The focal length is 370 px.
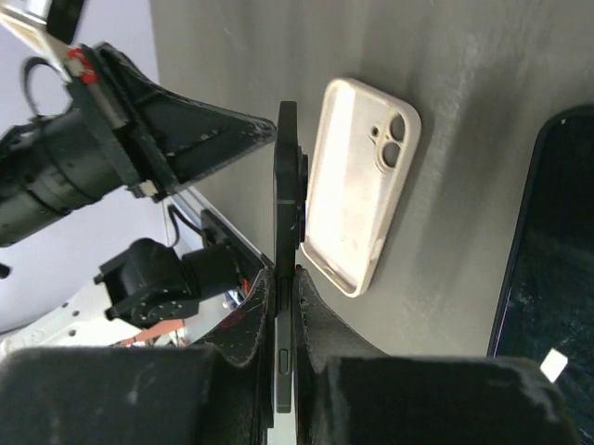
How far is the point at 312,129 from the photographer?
0.938ft

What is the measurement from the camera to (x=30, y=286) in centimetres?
64.1

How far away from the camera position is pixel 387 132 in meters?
0.23

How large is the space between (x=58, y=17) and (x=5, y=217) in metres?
0.13

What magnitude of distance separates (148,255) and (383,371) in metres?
0.40

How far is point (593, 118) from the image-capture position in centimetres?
13.3

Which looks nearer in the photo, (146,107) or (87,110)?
(87,110)

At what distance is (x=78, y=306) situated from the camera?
37.5 centimetres

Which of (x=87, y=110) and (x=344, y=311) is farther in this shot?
(x=344, y=311)

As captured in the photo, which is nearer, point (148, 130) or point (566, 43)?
point (566, 43)

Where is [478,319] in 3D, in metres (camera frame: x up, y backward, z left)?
(-0.054, -0.209, -0.105)

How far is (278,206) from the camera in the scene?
113 mm

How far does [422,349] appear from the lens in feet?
0.83

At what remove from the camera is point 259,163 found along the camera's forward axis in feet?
1.21

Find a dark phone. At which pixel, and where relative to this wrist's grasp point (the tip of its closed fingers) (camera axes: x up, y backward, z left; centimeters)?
[286,176], offset (3.5, 4.0, -0.1)

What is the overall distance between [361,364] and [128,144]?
0.24m

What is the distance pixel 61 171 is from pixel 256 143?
0.12 m

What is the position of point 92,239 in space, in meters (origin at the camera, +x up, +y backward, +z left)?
(-0.026, -0.666, 0.377)
